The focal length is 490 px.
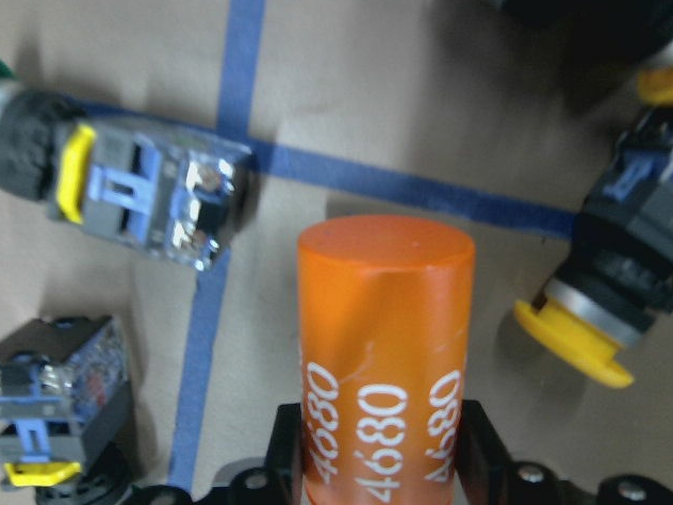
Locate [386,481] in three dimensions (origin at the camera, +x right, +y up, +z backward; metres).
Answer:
(0.012, -0.056, -0.120)

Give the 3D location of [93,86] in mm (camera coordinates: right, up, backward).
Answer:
(-74, 50, -150)

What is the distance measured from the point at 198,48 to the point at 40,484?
0.453ft

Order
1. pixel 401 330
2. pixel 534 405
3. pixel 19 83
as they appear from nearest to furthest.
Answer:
pixel 401 330 < pixel 19 83 < pixel 534 405

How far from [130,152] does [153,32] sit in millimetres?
47

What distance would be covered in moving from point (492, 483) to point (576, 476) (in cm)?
10.4

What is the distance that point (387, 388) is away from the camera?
111mm

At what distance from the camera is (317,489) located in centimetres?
11.5

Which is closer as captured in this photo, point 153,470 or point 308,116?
point 308,116

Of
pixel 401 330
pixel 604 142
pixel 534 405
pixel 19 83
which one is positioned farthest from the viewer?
pixel 534 405

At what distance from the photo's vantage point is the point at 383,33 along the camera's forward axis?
0.470 ft

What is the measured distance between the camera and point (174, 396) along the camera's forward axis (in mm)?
183

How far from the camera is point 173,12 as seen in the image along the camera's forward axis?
0.468 feet

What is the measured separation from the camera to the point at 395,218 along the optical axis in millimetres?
142

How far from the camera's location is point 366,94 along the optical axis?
149mm

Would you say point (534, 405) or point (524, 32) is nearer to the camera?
point (524, 32)

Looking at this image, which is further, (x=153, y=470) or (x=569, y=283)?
(x=153, y=470)

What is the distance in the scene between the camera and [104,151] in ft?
0.39

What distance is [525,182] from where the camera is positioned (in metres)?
0.16

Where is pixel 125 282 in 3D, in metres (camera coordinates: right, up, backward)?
(-0.072, -0.010, -0.169)

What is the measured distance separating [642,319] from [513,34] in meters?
0.09

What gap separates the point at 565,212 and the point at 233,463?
5.58 inches

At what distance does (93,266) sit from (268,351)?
0.07 m
